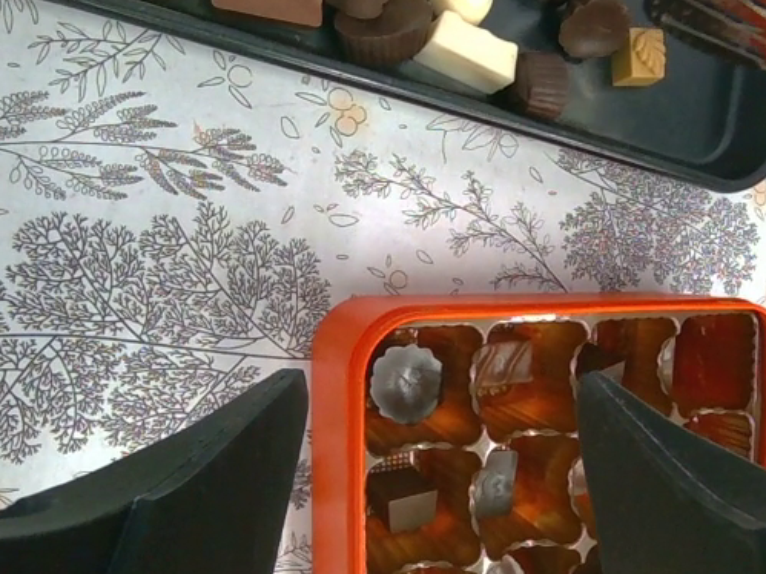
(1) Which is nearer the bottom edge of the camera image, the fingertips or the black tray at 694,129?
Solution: the fingertips
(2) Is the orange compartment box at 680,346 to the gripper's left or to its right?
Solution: right
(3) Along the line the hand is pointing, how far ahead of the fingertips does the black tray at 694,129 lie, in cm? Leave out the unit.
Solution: 18.5
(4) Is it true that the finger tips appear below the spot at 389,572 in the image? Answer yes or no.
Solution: no
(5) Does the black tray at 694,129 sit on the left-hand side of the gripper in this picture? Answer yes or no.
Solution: no
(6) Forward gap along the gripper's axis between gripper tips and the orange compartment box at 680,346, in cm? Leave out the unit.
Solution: 8.9
